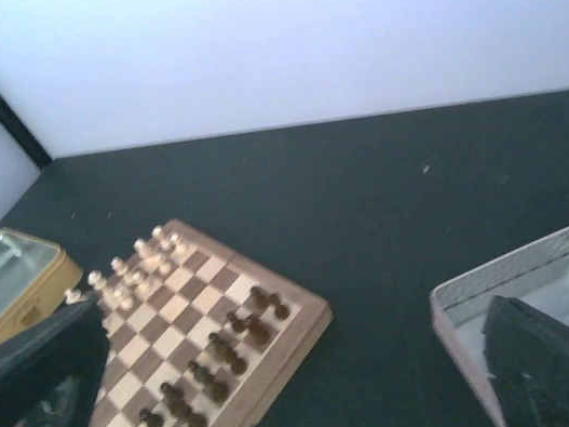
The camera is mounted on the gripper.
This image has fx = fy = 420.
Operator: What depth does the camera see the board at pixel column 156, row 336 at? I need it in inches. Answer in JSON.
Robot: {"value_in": 18.5}
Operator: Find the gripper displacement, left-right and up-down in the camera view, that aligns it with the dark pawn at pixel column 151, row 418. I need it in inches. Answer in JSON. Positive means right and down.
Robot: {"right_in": -5.2, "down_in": 12.2}
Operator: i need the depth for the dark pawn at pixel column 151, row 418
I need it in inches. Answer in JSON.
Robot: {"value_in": 15.7}
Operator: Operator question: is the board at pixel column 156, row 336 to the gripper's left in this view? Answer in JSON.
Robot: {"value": true}
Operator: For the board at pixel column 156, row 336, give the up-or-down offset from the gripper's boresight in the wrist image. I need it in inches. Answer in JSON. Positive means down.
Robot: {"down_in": 11.6}
